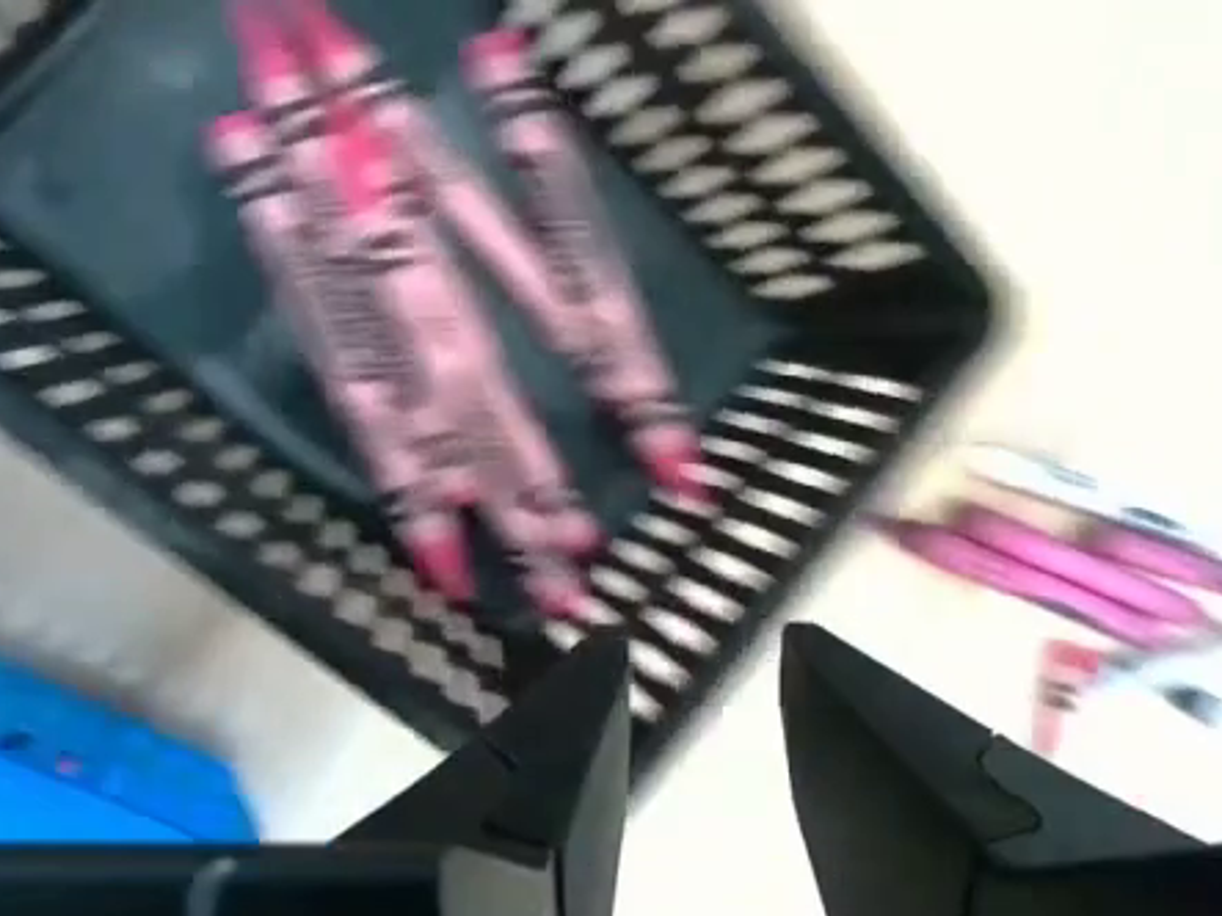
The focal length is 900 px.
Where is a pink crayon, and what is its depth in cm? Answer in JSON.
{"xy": [368, 371], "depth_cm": 15.8}
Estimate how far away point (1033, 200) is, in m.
0.207
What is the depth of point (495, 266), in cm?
16.4
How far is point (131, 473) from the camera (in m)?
0.113
